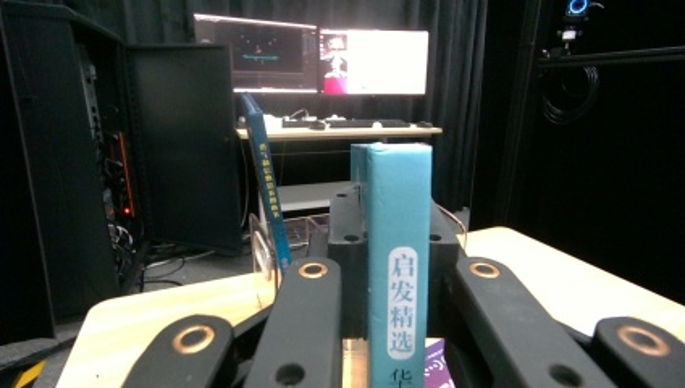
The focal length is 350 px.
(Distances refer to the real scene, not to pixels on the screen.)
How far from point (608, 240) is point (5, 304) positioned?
2.12 metres

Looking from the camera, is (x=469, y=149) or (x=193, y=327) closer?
(x=193, y=327)

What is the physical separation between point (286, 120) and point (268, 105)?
0.20 m

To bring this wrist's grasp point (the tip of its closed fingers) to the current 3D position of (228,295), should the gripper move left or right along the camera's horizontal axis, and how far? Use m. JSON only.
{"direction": "left", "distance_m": 0.183}

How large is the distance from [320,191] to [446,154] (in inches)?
44.39

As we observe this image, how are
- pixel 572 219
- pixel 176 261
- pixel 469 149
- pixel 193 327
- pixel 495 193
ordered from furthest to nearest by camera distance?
pixel 469 149 > pixel 176 261 > pixel 495 193 > pixel 572 219 > pixel 193 327

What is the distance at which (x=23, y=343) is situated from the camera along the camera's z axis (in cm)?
115.0

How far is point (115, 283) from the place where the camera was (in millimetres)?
1390

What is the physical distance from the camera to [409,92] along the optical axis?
2053 mm

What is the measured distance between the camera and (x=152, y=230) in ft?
6.30

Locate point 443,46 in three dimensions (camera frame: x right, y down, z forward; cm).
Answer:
(68.8, -102.7, 241.0)

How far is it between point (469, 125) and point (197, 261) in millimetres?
2114

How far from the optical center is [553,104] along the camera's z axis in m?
1.53

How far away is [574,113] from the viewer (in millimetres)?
1443

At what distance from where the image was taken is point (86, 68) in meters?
1.59

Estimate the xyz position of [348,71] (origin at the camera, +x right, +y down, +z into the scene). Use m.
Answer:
(0.024, -0.675, 1.922)

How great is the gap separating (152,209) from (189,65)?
31.94 inches

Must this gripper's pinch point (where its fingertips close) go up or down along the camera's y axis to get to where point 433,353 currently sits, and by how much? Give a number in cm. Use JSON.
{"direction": "down", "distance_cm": 17.8}

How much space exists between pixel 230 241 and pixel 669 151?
5.992 ft

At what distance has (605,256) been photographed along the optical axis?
1.38 meters

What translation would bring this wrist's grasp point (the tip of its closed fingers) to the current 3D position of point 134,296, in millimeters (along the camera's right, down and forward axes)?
(-319, 143, 402)

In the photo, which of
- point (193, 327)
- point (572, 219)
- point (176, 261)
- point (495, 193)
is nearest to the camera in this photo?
point (193, 327)

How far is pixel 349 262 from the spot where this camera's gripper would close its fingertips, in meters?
0.04

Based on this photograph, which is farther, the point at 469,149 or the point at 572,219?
the point at 469,149

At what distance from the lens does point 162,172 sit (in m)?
1.81

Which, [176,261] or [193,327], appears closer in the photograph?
[193,327]

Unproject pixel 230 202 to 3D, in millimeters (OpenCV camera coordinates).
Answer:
(-558, 39, 1722)
